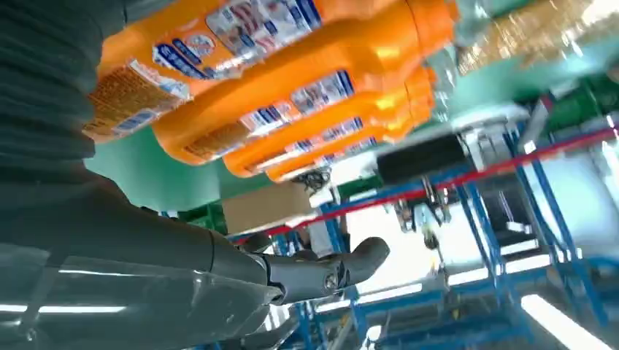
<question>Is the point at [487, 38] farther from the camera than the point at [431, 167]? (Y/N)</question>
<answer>N.</answer>
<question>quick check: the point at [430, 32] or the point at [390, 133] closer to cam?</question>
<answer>The point at [430, 32].</answer>
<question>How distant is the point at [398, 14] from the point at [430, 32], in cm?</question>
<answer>3.2 cm.</answer>
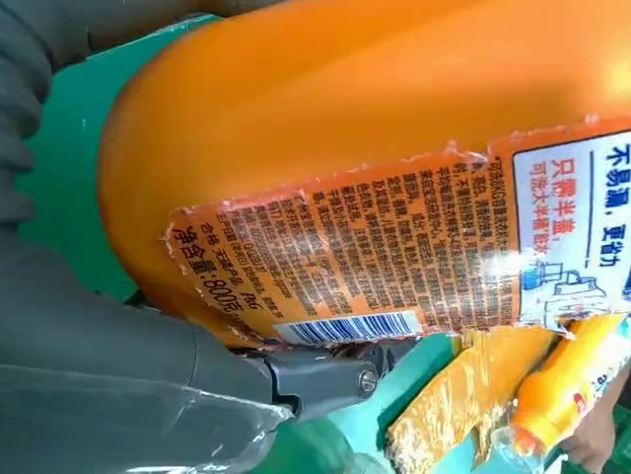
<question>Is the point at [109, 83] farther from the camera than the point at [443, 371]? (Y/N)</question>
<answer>N.</answer>
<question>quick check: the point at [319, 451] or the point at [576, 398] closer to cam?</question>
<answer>The point at [319, 451].</answer>
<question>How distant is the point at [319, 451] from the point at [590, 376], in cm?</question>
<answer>33.5 cm.</answer>
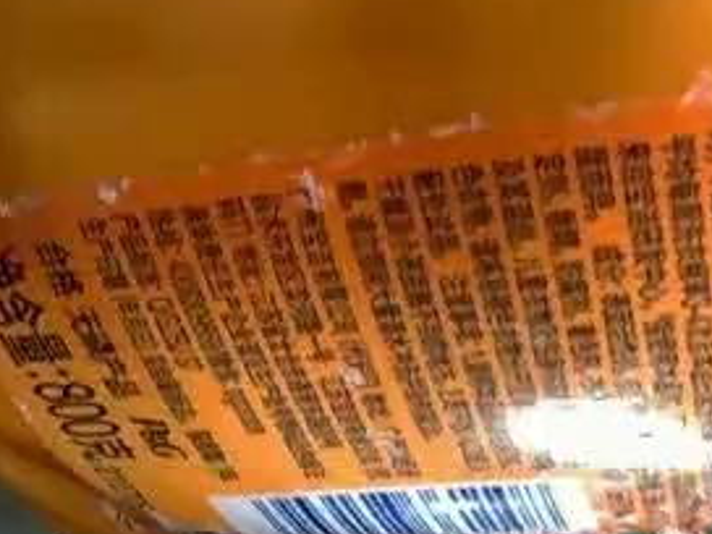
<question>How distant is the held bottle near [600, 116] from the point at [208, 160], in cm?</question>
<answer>2.6 cm.</answer>
